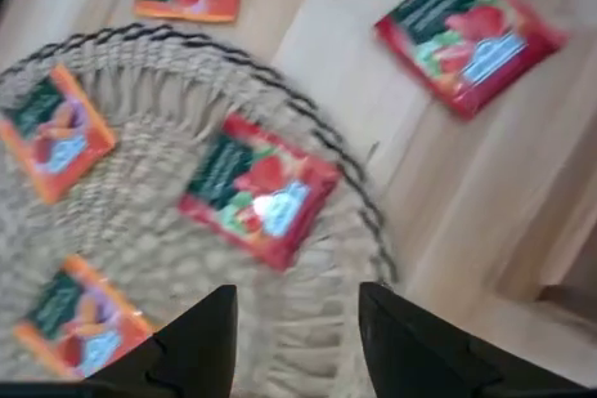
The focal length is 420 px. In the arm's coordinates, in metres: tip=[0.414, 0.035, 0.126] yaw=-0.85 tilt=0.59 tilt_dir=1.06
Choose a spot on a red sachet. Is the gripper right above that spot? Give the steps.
Red sachet: at (261, 184)
Spot straight below the gripper: (331, 310)
Error right in the image ≈ -0.036 m
Error up in the image ≈ 0.070 m
Image right, in the arm's axes = (cos(yaw), sin(yaw)) = (cos(-0.85), sin(-0.85)) = (0.660, -0.751)
Image up, in the arm's axes = (-sin(yaw), cos(yaw)) = (0.751, 0.660)
Move = error right × image right + error up × image up = -0.036 × (0.660, -0.751) + 0.070 × (0.751, 0.660) = (0.029, 0.073) m
Goal = tip + move = (0.414, 0.035) + (0.029, 0.073) = (0.443, 0.108) m
Length of the move = √(0.029² + 0.073²) = 0.079 m
Lined up (within 0.02 m)? 0.079 ≥ 0.02, so no
